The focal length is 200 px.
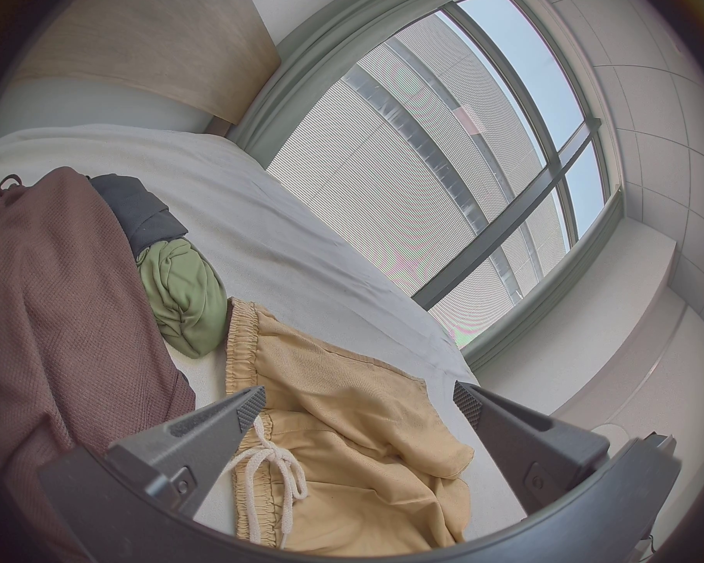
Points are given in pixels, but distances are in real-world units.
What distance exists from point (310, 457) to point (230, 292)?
8.72 inches

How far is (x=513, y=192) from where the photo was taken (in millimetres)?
1187

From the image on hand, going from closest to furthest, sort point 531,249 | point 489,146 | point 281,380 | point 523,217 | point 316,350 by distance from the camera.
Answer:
point 281,380 < point 316,350 < point 489,146 < point 523,217 < point 531,249

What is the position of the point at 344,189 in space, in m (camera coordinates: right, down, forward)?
(-0.046, -0.532, 1.102)

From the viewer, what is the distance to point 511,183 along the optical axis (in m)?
1.151

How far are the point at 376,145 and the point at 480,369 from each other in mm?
2131

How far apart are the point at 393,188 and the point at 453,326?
122.6cm

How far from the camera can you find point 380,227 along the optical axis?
4.073 ft

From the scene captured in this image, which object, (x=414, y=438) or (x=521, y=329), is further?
(x=521, y=329)

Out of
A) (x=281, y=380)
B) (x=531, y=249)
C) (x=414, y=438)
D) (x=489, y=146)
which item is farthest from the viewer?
(x=531, y=249)

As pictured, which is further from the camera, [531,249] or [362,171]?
[531,249]

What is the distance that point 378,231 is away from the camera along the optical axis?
1249mm

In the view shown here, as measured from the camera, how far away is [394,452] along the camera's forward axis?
20.3cm

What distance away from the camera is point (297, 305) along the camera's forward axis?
13.54 inches

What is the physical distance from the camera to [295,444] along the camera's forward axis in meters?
0.146

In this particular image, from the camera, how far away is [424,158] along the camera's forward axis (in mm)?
1053

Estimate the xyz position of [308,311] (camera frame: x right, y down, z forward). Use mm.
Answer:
(-78, 54, 356)

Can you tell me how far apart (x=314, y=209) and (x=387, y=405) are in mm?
1115

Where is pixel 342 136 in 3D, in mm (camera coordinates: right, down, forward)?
(-55, -794, 960)

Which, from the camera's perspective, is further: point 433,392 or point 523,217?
point 523,217

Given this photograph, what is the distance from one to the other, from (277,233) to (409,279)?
1157 mm

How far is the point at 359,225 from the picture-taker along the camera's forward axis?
121.6cm

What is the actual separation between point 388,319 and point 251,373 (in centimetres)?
53.7
